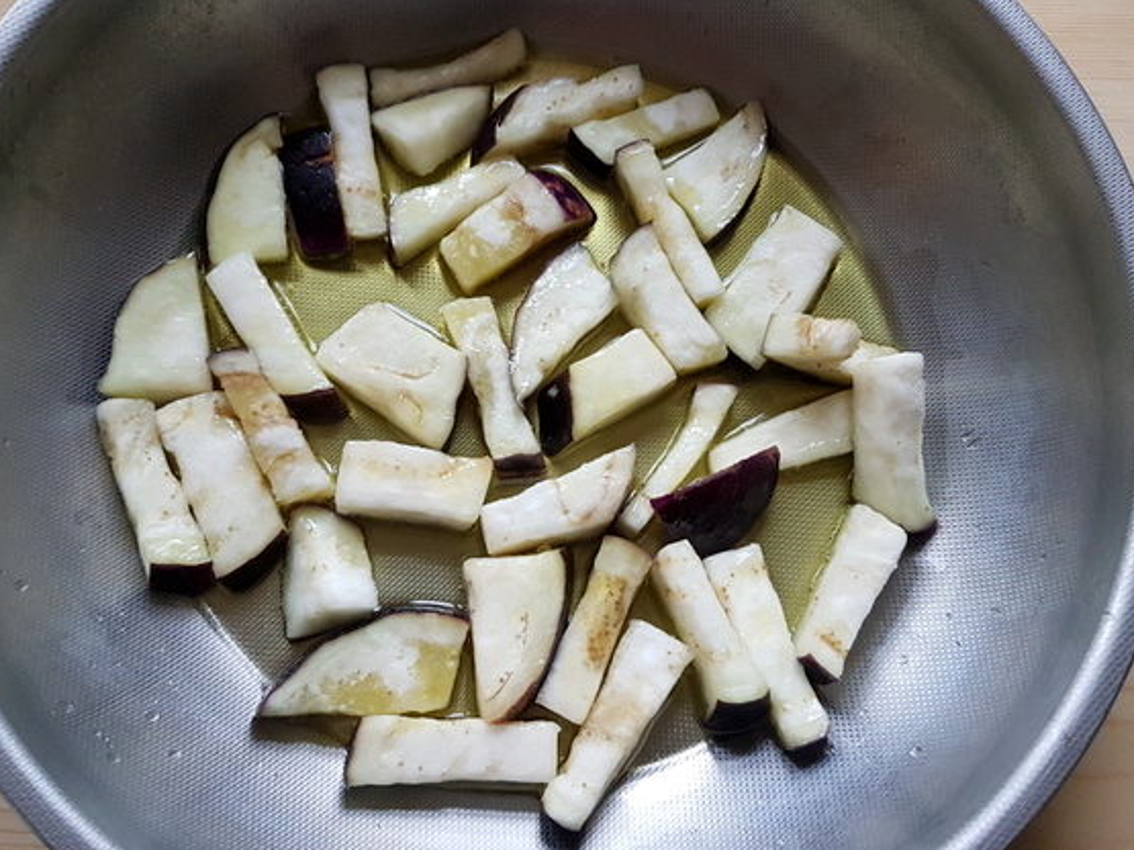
Q1. Set the gripper width for the eggplant piece at (616, 722): how wide is it (millimeters)?
A1. Approximately 15 mm

Q2. How long is the eggplant piece at (616, 722) from one end to the other (millimeters)?
A2. Approximately 52 mm

Q3. What's the biggest dimension of the diced eggplant chunk at (771, 648) (millimeters)?
A3. Approximately 55 mm

Q4. how wide would u say the white eggplant flesh at (450, 750) is
I need it in millimeters.
A4. Approximately 15 mm

Q5. Sanity check: how long is the white eggplant flesh at (450, 750) really (millimeters)?
A5. Approximately 49 mm

Q6. Report the depth value at the diced eggplant chunk at (771, 648). I need it in millimeters.
A6. Approximately 467 mm

Q7. How far away from the viewer does the white eggplant flesh at (450, 750) sit (millimeters)?
A7. Approximately 455 mm

